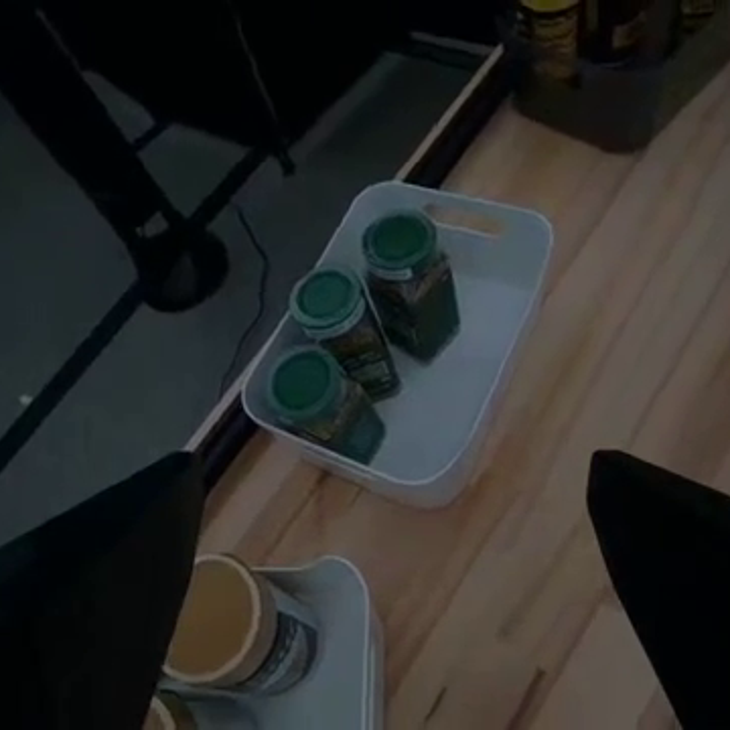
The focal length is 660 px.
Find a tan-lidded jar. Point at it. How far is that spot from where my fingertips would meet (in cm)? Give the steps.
Where the fingertips would meet: pixel (404, 485), depth ≈ 11.0 cm
Tan-lidded jar: pixel (242, 649), depth ≈ 29.3 cm
Forward = object depth - fingertip depth = 29.3 - 11.0 = 18.3 cm
Right of the fingertips ≈ -5.5 cm
Down from the fingertips ≈ 10.6 cm
Straight-line distance = √(forward² + right² + down²) = √(18.3² + (-5.5)² + 10.6²) = 21.9 cm
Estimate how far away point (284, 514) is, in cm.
44.4
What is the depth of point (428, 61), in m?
1.865
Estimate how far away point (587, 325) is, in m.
0.455
